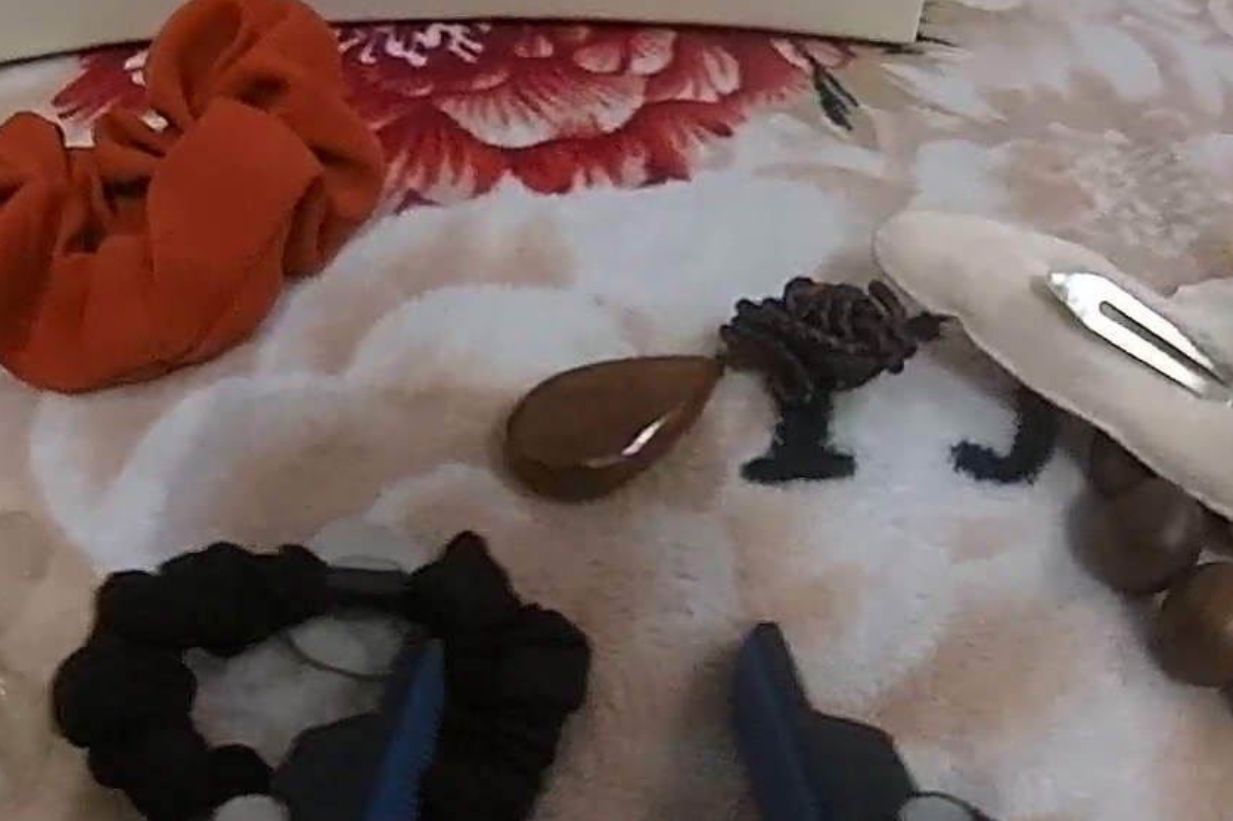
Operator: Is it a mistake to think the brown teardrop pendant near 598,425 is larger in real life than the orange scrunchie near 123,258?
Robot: yes
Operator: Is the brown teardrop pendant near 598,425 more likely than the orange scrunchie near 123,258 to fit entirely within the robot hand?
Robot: yes
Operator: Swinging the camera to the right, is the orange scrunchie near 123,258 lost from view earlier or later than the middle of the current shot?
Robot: earlier
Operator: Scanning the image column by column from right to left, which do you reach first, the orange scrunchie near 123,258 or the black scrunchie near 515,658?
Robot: the black scrunchie
